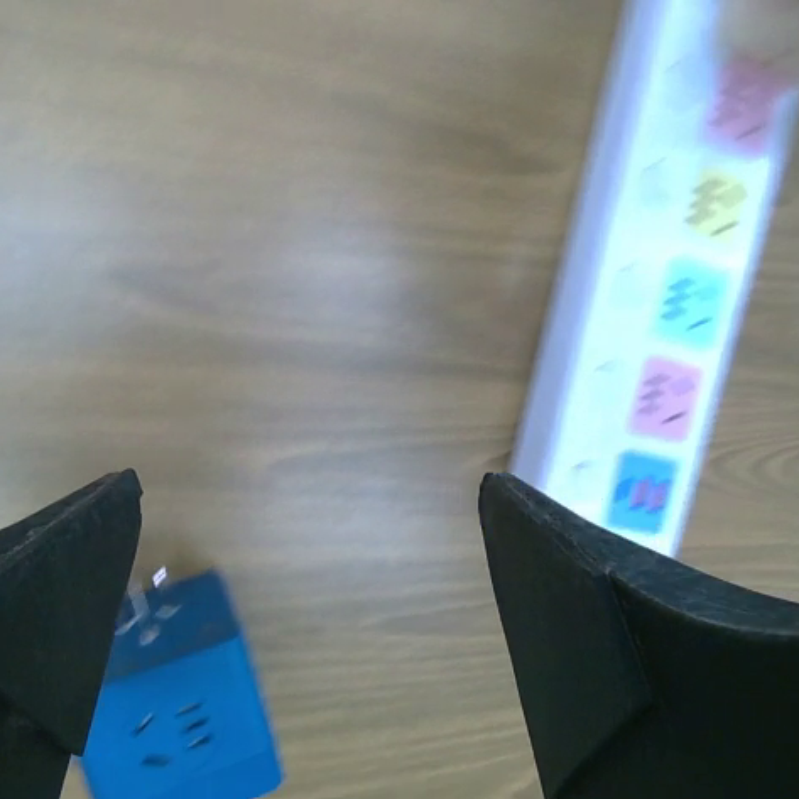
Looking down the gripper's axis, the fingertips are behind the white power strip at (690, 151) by 16 cm.
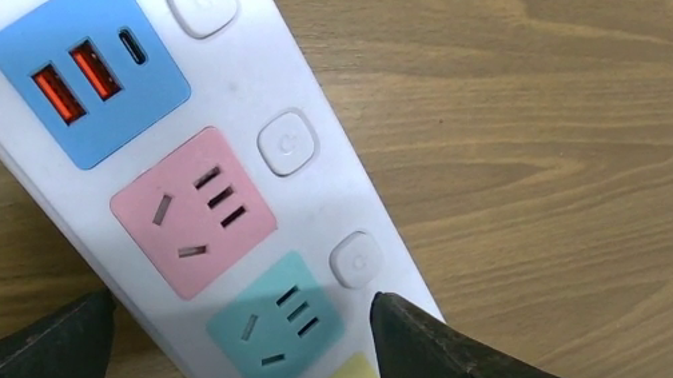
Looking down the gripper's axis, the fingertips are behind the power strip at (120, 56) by 3 cm.
